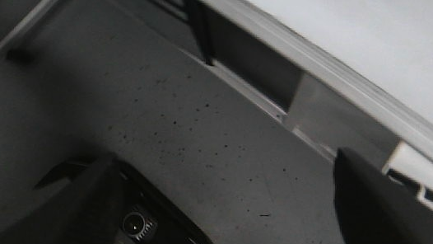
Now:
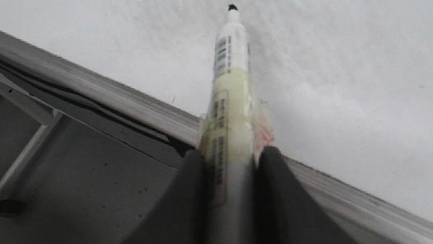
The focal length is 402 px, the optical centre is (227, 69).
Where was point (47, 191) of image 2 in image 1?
[54, 51]
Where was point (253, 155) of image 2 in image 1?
moved
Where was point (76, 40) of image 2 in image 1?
out of view
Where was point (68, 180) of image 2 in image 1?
[75, 44]
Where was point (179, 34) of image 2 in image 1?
out of view
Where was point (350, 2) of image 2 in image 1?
out of view
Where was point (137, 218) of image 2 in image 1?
[136, 90]
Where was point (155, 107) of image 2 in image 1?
out of view
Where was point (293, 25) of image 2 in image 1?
out of view
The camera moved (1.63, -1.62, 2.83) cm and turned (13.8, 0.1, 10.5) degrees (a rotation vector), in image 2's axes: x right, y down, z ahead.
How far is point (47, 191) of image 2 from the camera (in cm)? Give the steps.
In image 1: (54, 51)
Lens distortion: small
Without the rotation = (54, 51) rotated by (-13.8, -0.1, -10.5) degrees = (57, 182)
Shift in x = 57 − 47 = 10 px
Pixels from centre = 57 − 227 = -170 px
Depth = (focal length × move right − pixels from centre × move ahead) / shift = (402 × 1.63 − (-170) × 2.83) / 10 = (655.26 − (-481.1)) / 10 = 1136.36 / 10 = 113.6 cm
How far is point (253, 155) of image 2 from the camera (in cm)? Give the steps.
In image 1: it moved, so can't triangulate
Depth by eye ≈ 11.2 cm
